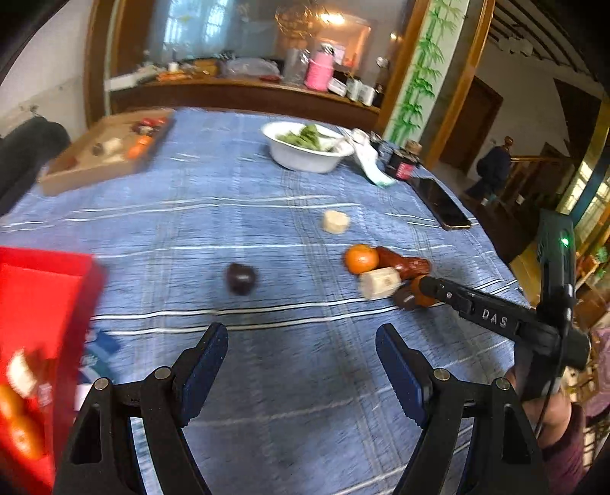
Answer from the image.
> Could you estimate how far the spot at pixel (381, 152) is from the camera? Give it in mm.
466mm
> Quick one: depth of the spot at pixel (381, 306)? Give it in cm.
21cm
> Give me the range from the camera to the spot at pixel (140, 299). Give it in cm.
16cm
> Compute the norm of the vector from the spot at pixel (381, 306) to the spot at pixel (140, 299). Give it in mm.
217mm
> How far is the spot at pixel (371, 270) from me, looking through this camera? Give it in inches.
9in
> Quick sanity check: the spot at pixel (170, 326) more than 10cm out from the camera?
yes
